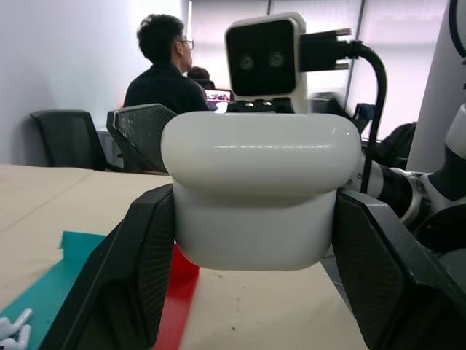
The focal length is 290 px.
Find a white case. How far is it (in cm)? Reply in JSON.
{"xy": [258, 190], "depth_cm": 7.8}
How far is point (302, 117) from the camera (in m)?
0.079
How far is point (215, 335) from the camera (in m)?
0.240
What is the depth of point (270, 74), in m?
0.168
